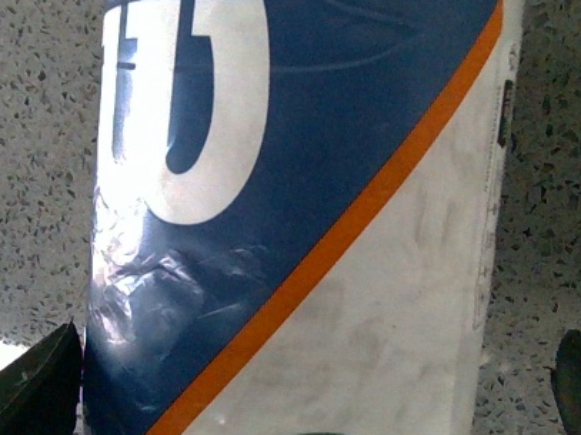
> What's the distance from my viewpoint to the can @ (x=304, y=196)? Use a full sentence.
The estimated depth of the can @ (x=304, y=196) from the camera is 73 mm.
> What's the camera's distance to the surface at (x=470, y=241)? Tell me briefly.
The camera depth at the surface at (x=470, y=241) is 81 mm.
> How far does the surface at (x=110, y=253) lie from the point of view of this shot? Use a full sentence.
In camera coordinates, the surface at (x=110, y=253) has a depth of 82 mm.
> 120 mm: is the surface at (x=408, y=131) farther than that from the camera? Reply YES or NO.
NO
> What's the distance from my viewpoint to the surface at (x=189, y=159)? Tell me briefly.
The surface at (x=189, y=159) is at a depth of 75 mm.
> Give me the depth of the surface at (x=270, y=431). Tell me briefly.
The camera depth at the surface at (x=270, y=431) is 78 mm.
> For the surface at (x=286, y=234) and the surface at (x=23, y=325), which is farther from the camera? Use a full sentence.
Out of the surface at (x=286, y=234) and the surface at (x=23, y=325), the one further from the camera is the surface at (x=23, y=325).
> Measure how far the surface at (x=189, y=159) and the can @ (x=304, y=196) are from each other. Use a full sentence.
The direct distance between the surface at (x=189, y=159) and the can @ (x=304, y=196) works out to 16 mm.
